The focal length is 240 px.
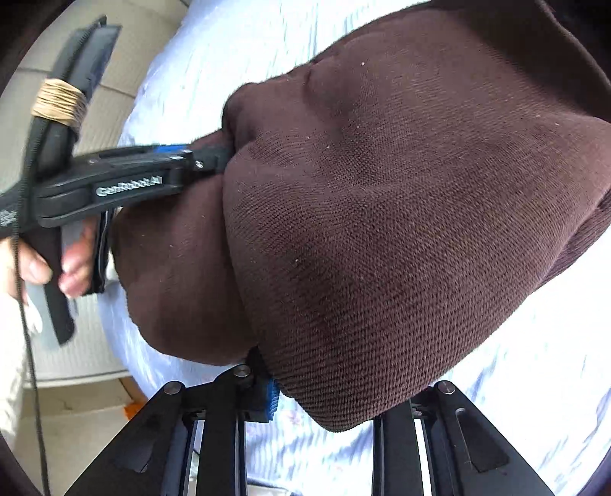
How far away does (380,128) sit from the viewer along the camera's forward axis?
8.7cm

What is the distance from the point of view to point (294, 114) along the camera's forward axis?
10.9 centimetres

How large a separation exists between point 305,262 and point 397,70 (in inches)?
4.33

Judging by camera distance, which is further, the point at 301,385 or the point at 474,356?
the point at 474,356

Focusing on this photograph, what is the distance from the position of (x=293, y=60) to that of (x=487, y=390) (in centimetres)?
28.3

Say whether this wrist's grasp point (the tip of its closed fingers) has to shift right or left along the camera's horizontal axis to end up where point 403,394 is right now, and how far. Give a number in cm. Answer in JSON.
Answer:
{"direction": "right", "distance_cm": 2.5}

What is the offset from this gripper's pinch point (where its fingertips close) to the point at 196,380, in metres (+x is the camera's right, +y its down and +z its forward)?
(-0.128, 0.096, 0.089)

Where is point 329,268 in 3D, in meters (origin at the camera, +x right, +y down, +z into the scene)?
(0.006, 0.002, 0.071)

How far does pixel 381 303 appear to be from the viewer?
0.202 feet

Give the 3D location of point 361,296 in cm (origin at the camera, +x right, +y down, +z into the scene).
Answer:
(1.4, 0.9, 6.4)

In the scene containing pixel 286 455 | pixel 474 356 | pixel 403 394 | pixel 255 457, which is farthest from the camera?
pixel 255 457

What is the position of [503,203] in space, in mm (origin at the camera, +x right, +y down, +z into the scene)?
(61, -19, 54)

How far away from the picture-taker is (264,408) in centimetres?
6.6

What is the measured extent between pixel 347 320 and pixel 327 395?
2.5 cm

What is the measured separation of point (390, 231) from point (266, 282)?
45mm

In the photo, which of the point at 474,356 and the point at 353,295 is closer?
the point at 353,295

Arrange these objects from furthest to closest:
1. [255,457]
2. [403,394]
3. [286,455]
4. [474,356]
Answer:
[255,457] → [286,455] → [474,356] → [403,394]

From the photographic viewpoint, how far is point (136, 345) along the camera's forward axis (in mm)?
349

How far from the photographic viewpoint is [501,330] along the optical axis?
3.45 inches

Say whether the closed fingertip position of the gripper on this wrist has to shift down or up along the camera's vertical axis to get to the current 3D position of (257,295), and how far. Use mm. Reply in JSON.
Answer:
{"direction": "up", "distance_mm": 24}

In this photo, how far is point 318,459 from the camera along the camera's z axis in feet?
0.45

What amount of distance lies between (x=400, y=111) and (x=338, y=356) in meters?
0.10

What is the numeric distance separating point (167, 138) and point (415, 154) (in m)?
0.34

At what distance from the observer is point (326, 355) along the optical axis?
0.07 metres

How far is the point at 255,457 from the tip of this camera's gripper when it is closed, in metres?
0.18

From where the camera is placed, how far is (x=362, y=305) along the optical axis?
2.50 inches

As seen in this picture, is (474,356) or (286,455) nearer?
(474,356)
